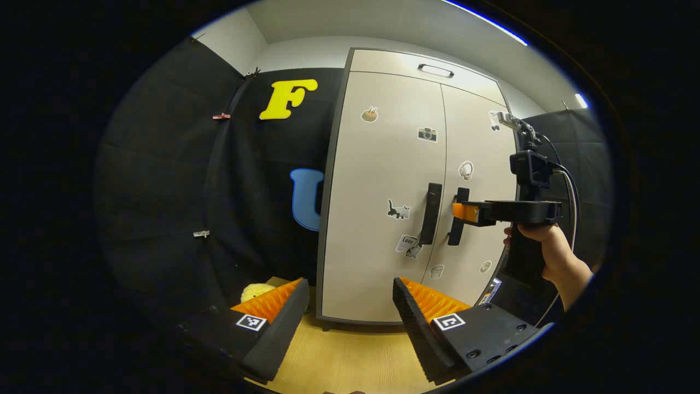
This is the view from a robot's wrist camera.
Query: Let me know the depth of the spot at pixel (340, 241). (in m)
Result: I'd estimate 0.390 metres.
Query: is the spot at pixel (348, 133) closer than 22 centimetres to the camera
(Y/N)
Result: N.
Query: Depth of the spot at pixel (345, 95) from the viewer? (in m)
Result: Its depth is about 0.364 metres.
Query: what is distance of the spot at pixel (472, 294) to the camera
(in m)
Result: It's about 0.354 metres away.
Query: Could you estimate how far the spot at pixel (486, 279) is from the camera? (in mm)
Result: I'd estimate 348 millimetres.
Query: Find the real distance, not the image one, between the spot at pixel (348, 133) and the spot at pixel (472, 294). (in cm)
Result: Approximately 62.0 centimetres.
